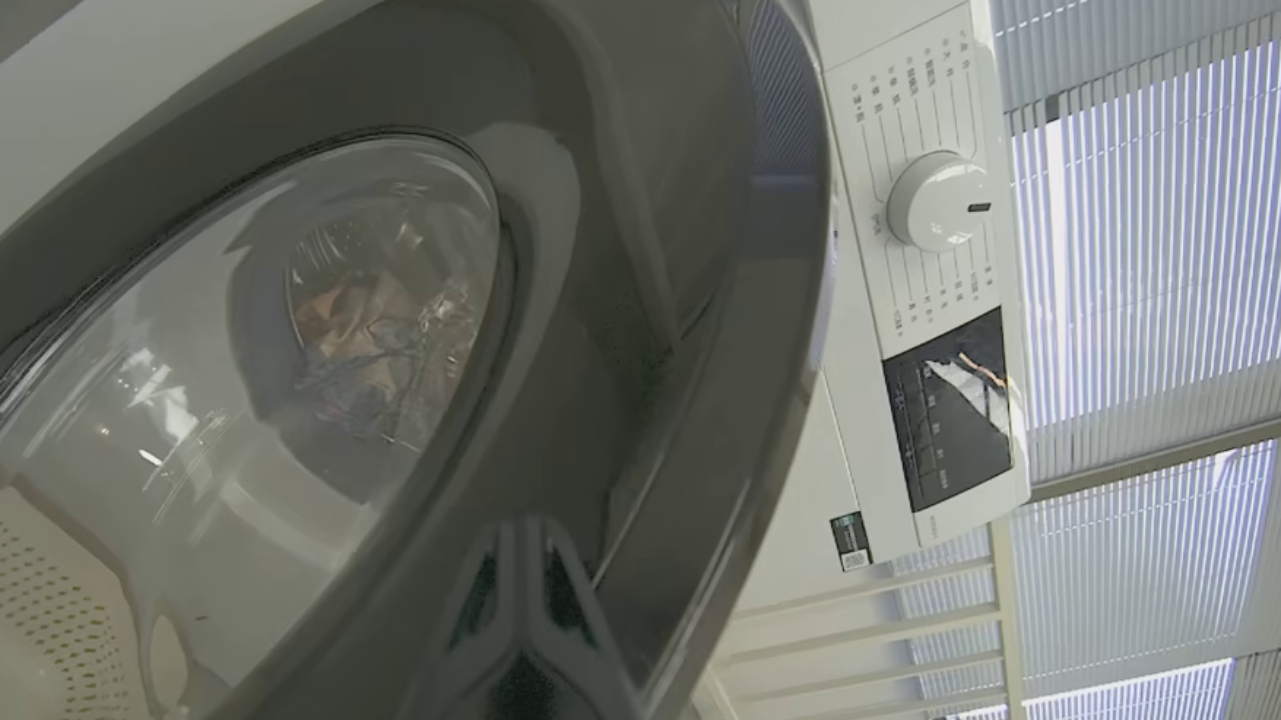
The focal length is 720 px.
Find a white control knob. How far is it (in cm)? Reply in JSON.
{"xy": [942, 190], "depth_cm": 36.9}
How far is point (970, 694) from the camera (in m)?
1.594
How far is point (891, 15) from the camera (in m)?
0.335
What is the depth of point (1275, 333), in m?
1.221
